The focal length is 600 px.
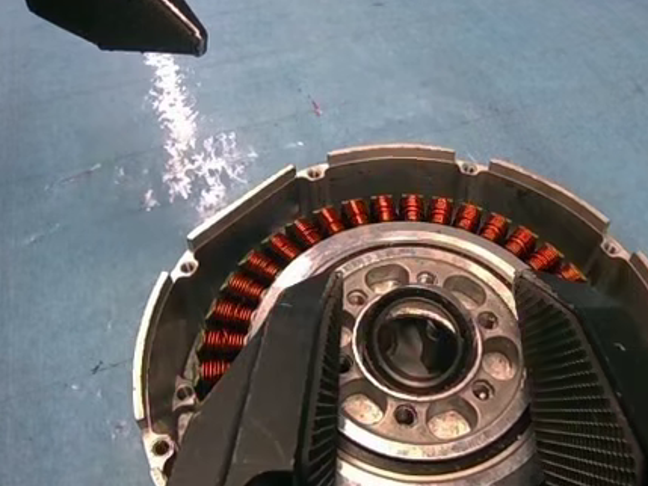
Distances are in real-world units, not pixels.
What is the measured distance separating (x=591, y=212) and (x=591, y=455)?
0.200ft

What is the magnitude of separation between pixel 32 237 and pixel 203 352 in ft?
0.270

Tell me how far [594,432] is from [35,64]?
0.728ft

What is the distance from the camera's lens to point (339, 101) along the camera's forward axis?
7.99 inches

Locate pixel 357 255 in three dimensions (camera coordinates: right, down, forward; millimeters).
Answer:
(6, 2, 111)

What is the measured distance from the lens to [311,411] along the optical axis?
6.9 cm

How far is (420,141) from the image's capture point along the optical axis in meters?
0.189

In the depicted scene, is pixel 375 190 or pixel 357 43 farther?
pixel 357 43

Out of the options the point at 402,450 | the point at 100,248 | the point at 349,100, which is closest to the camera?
the point at 402,450

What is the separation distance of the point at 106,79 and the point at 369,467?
17.6cm

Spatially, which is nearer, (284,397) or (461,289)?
(284,397)

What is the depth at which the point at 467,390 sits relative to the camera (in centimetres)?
9.6

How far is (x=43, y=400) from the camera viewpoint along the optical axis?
132 mm

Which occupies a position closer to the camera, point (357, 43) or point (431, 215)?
point (431, 215)

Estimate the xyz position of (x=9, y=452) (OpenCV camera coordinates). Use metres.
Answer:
(-0.063, 0.042, 0.125)

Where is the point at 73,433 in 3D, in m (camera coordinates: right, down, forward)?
(-0.051, 0.039, 0.127)

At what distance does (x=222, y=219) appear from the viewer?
4.74 inches

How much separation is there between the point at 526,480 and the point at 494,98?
147 mm

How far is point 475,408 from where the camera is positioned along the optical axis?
9.4cm

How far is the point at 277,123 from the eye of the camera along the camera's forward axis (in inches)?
7.72

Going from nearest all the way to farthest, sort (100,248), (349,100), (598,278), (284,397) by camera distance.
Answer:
1. (284,397)
2. (598,278)
3. (100,248)
4. (349,100)

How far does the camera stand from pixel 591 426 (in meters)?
0.068

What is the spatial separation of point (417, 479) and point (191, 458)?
0.124 feet
